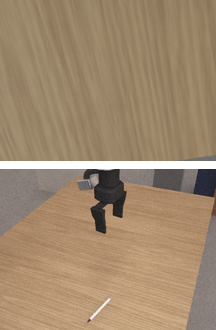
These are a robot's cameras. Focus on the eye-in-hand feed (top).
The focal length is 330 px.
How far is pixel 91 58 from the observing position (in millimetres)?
391

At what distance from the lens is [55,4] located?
14.59 inches

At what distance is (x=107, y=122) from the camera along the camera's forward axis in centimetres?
42.2

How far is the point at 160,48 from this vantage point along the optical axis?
37.9 cm

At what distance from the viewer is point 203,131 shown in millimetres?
416

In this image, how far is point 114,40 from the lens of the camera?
380mm

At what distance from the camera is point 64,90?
0.410 meters

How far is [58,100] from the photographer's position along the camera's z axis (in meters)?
0.416
